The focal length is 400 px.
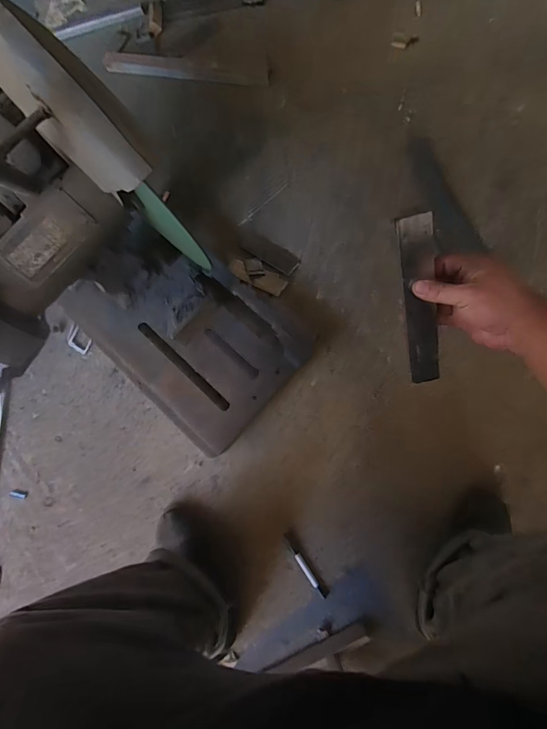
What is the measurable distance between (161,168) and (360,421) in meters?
0.725

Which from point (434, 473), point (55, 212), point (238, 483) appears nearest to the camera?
point (55, 212)

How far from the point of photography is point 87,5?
1.037 meters

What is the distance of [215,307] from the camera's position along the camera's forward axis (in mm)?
805

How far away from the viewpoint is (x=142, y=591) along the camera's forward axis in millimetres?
599

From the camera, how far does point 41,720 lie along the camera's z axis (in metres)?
0.348

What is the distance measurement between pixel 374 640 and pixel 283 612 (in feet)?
0.555

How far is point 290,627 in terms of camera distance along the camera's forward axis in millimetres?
753

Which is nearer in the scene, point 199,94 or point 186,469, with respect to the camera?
point 186,469

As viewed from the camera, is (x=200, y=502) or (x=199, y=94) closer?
(x=200, y=502)

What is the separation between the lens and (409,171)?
84.9cm

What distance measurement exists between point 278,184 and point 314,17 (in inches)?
16.06

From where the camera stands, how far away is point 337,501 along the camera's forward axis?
780 millimetres

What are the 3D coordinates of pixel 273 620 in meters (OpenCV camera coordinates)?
(-0.001, 0.489, 0.760)

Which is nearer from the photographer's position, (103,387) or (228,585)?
(228,585)

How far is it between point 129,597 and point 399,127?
1.024m

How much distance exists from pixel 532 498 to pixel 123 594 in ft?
2.322

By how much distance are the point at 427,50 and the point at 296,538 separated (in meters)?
1.076

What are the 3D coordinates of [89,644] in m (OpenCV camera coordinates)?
(-0.189, 0.288, 0.409)

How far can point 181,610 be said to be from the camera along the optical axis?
0.616 metres

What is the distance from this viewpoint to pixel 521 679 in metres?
0.323

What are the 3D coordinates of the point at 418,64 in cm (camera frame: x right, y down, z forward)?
(31.9, -66.2, 87.8)

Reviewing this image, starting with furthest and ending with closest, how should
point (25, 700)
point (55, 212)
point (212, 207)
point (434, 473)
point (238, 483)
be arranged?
1. point (212, 207)
2. point (238, 483)
3. point (434, 473)
4. point (55, 212)
5. point (25, 700)
